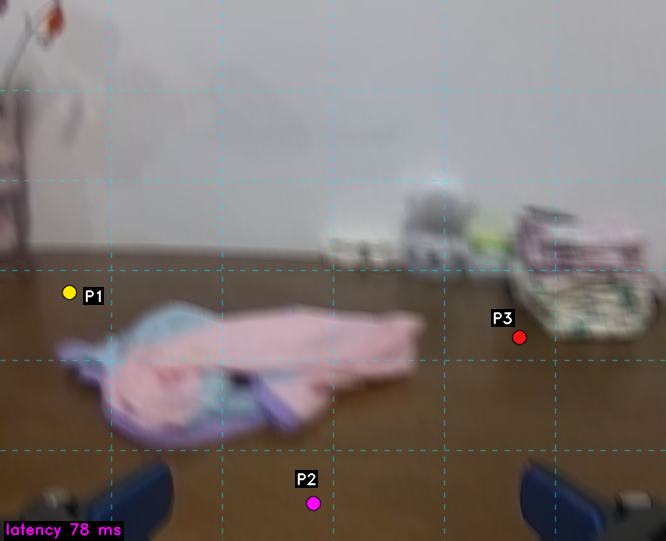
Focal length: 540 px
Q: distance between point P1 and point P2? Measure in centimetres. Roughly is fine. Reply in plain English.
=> The actual distance between point P1 and point P2 is close to 43 centimeters.
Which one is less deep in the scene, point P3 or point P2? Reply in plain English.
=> In this photo, of point P3 and point P2, the one closer to the camera is point P2.
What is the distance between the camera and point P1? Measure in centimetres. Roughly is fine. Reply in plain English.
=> Looking through the camera, point P1 is about 56 centimeters away.
